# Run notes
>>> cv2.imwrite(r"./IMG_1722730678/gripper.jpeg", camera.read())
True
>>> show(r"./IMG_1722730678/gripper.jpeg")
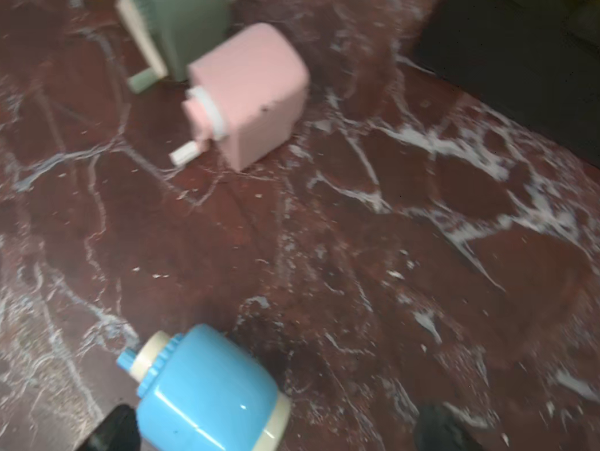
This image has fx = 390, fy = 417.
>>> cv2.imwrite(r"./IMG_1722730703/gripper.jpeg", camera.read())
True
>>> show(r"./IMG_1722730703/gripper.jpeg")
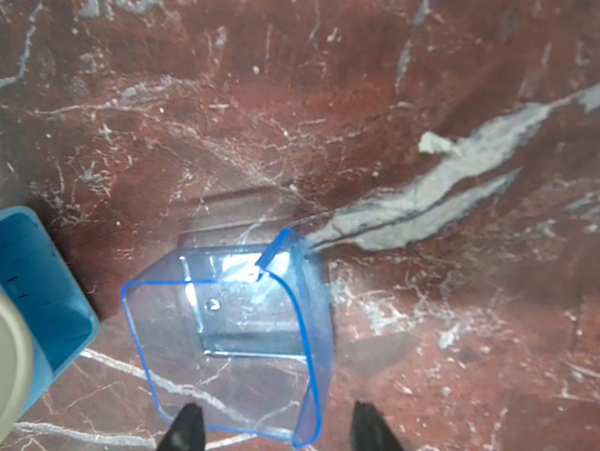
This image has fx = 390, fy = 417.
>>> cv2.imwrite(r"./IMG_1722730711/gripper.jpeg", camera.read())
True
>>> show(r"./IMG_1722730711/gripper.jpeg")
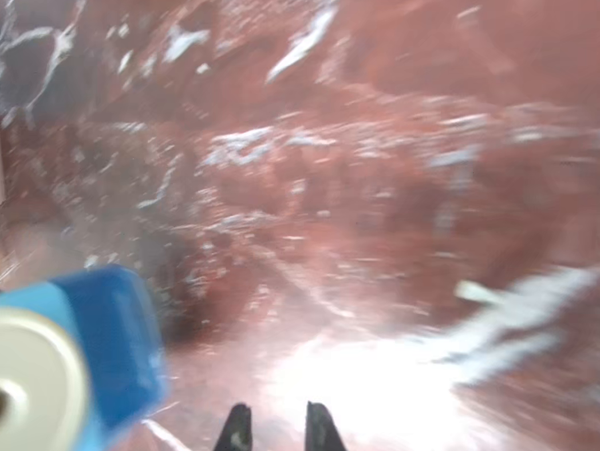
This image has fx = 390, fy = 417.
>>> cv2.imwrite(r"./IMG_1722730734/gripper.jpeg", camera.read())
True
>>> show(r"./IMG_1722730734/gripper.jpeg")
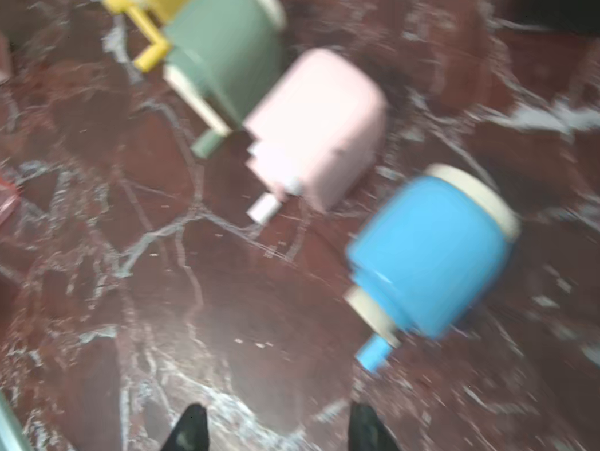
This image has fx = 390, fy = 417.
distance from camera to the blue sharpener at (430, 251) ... 17.8 centimetres.
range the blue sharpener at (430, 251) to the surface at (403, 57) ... 17.2 centimetres.
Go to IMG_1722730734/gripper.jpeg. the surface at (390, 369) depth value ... 24.9 centimetres.
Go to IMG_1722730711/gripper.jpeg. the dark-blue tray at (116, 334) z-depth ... 14.0 centimetres.
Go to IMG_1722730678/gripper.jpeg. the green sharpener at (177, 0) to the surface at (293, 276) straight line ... 19.6 centimetres.
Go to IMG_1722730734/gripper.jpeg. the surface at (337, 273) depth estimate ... 26.7 centimetres.
